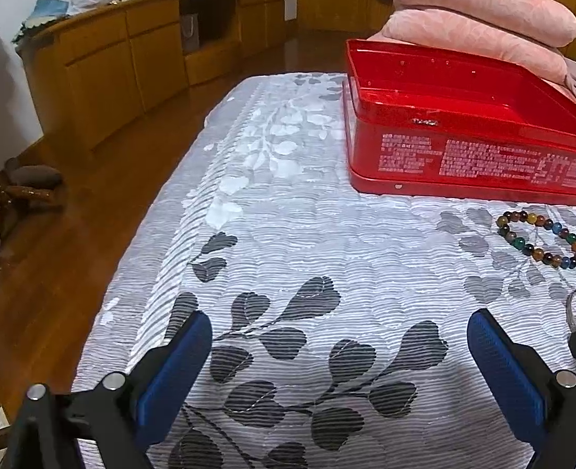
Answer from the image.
farther of point (197, 306) and the leaf-print bedspread at (288, 231):
The leaf-print bedspread at (288, 231).
estimated depth of point (309, 167):
25 centimetres.
depth at point (420, 57):
33 centimetres.
